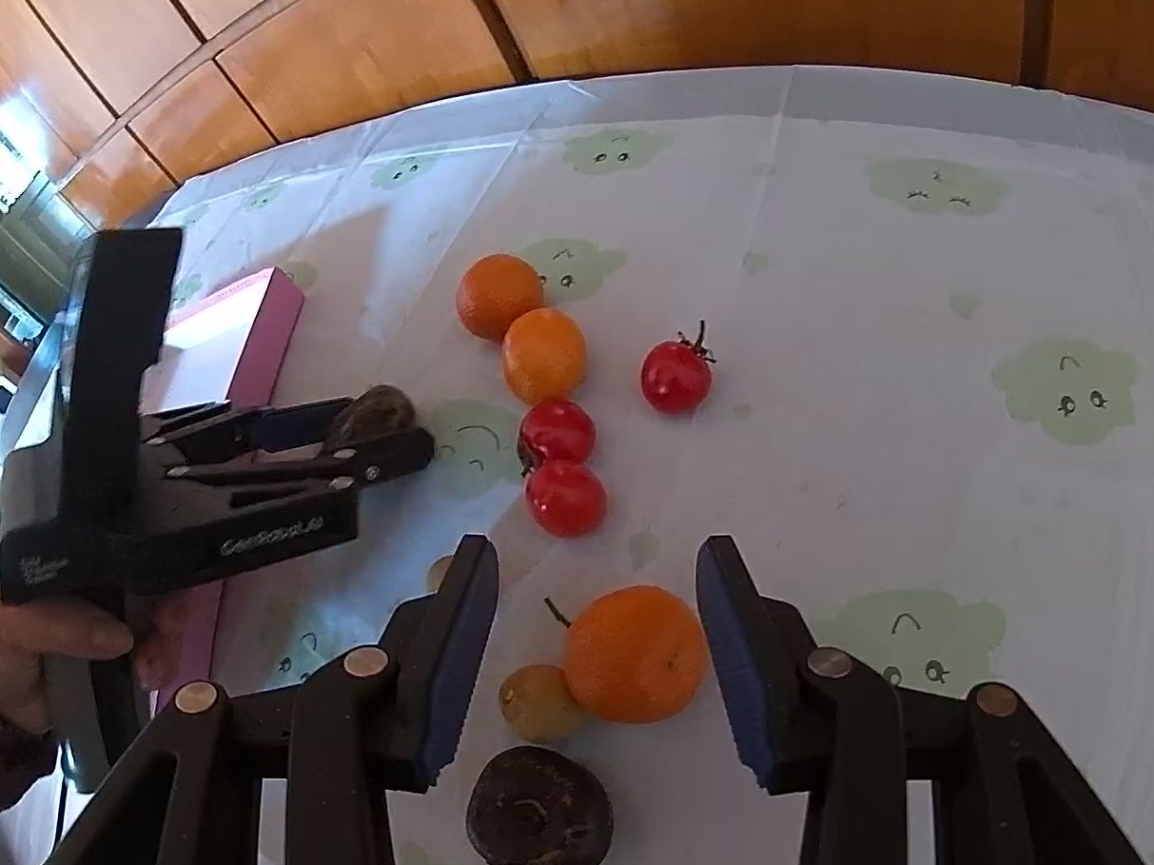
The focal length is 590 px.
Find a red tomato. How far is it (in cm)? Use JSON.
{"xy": [568, 501], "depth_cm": 19.4}
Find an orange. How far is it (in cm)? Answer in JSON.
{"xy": [636, 651], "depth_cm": 14.7}
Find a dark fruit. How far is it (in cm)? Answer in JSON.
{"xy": [537, 818], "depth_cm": 13.5}
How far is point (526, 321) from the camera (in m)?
0.233
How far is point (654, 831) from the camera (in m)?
0.143
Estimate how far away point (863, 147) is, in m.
0.263
